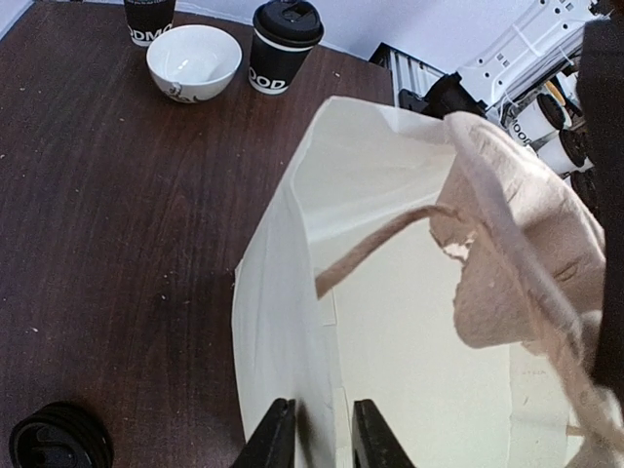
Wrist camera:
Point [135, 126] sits 343 mm from the camera.
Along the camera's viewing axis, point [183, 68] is 365 mm out.
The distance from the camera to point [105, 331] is 273 mm.
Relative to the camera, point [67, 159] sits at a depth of 301 mm.
